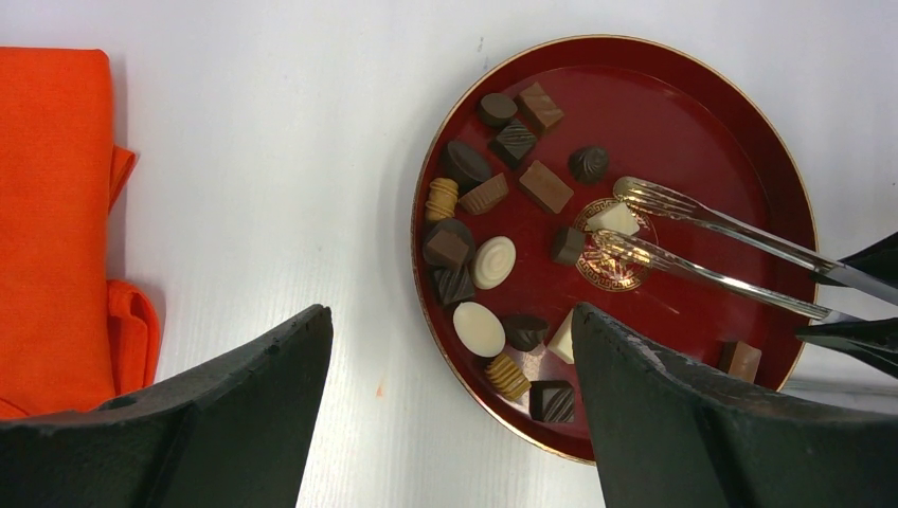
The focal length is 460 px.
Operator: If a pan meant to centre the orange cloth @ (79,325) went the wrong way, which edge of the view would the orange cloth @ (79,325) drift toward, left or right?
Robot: left
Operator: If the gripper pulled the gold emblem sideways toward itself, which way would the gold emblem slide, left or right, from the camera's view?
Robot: left
